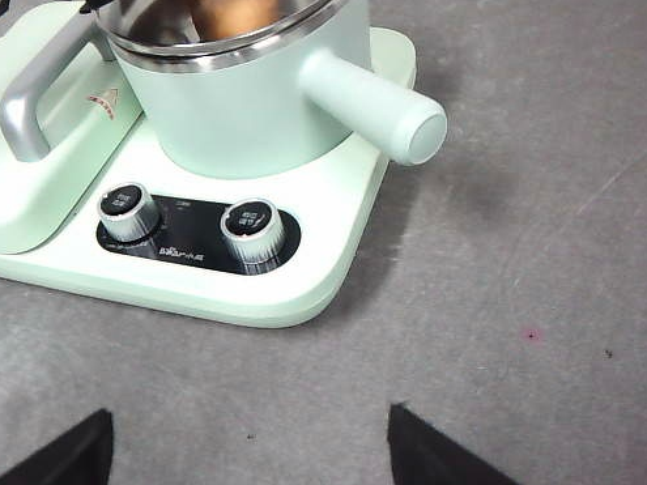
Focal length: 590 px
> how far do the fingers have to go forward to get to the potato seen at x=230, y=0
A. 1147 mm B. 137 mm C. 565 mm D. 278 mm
D. 278 mm
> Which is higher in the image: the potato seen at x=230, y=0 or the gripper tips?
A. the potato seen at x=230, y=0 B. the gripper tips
A. the potato seen at x=230, y=0
